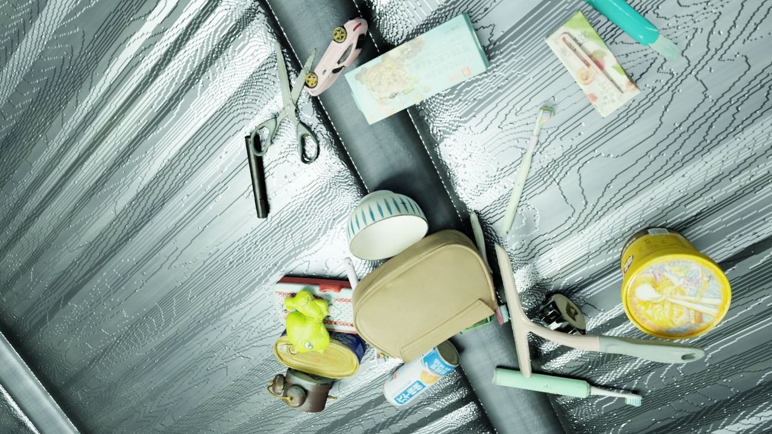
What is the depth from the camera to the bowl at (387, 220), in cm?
78.8
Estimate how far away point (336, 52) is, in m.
0.71
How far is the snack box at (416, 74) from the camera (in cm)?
71.3
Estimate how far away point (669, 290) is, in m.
0.66
